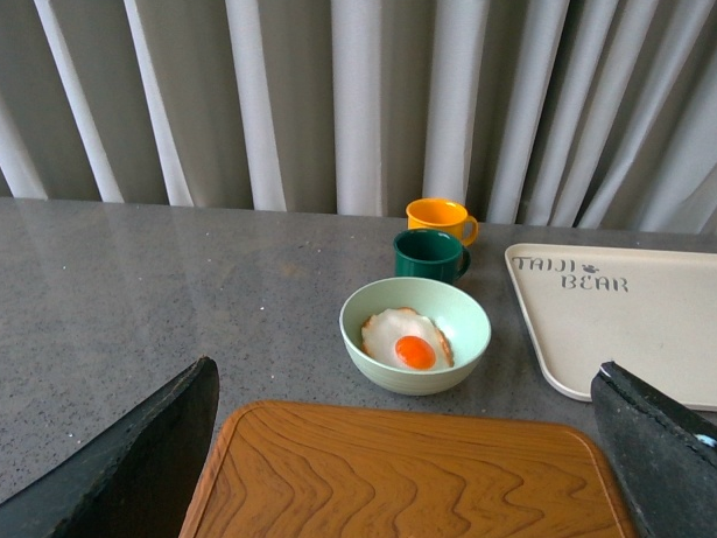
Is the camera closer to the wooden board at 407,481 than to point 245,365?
Yep
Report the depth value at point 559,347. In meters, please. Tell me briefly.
The depth of point 559,347 is 0.453 m.
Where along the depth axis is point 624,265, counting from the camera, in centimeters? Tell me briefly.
Looking through the camera, point 624,265 is about 58.4 cm away.
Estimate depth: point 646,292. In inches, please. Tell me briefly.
The range from the camera to point 646,292 is 21.0 in.
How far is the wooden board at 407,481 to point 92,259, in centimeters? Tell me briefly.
Point 92,259 lies at a distance from the wooden board at 407,481 of about 48.6 cm.
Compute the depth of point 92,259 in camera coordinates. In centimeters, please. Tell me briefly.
In camera coordinates, point 92,259 has a depth of 58.7 cm.
